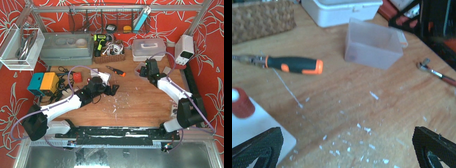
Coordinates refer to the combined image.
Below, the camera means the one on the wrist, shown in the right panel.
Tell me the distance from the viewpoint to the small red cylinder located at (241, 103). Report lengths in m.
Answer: Its depth is about 0.189 m.
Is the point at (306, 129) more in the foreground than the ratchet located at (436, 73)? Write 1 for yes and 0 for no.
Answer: 1
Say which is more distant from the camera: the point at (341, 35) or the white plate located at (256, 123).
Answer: The point at (341, 35) is further away.
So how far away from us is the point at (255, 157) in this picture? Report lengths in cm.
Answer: Depth: 7.0 cm.
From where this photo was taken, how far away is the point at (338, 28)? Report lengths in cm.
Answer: Depth: 45.6 cm.
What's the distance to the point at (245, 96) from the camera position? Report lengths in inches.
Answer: Around 7.6 in.
